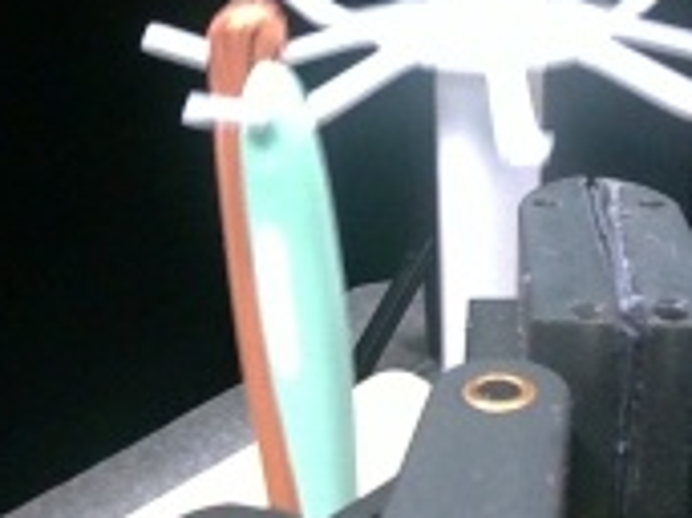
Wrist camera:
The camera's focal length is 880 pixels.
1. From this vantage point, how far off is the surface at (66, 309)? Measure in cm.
140.6 cm.
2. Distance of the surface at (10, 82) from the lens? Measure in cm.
124.1 cm.
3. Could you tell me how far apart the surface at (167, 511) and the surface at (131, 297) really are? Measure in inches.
33.1 in.
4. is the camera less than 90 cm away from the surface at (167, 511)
Yep.
